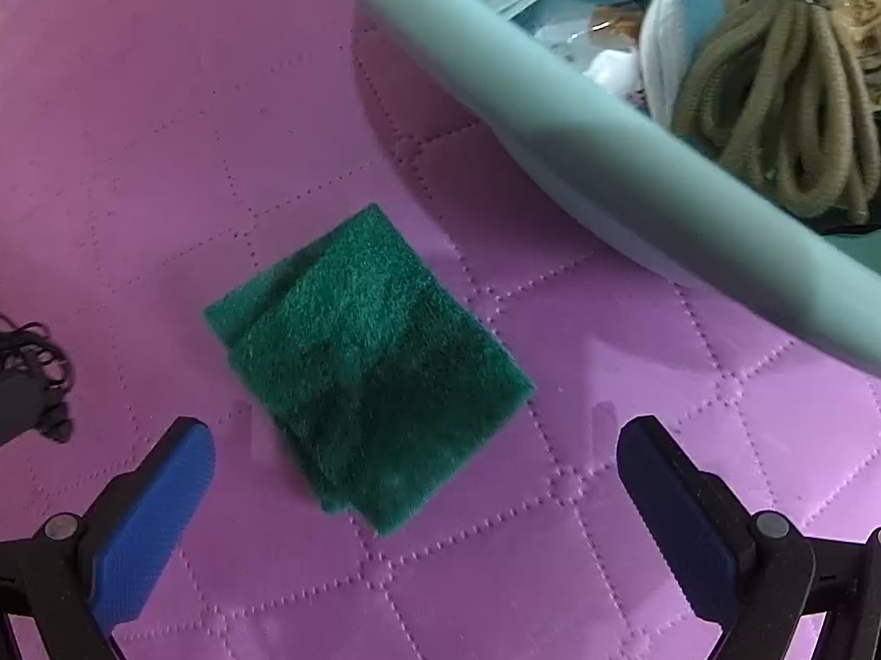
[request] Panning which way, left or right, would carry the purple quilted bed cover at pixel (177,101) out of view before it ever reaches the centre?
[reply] right
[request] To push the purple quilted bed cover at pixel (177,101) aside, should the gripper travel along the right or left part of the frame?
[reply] left
